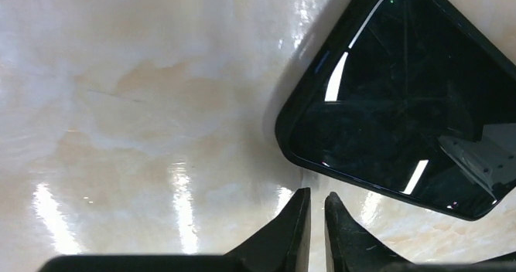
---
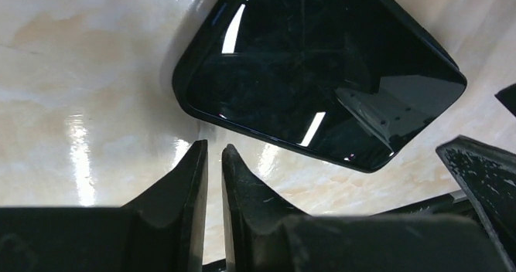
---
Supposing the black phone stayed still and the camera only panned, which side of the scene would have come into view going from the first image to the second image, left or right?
right
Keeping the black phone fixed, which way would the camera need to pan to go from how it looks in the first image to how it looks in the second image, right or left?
right
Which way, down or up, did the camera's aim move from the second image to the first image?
up
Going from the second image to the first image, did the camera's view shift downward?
no
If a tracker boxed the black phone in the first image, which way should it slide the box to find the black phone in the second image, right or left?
left
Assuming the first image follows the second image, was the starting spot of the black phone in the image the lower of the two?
no
